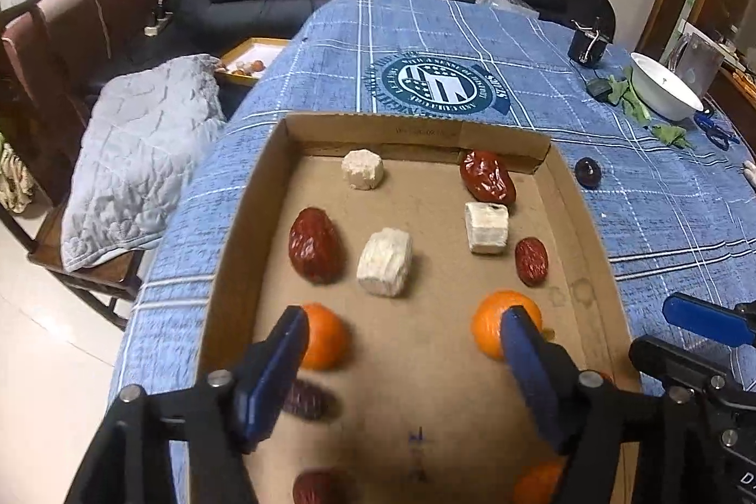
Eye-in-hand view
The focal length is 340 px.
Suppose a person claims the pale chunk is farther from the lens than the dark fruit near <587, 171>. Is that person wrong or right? wrong
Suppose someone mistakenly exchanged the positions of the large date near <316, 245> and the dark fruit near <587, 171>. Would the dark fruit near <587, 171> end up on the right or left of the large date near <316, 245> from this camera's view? left
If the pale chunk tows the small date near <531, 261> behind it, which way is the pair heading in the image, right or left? left
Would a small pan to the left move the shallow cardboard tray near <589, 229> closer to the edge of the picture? yes
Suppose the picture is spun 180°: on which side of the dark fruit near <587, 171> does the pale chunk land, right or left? right
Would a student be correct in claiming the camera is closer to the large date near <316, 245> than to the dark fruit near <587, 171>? yes
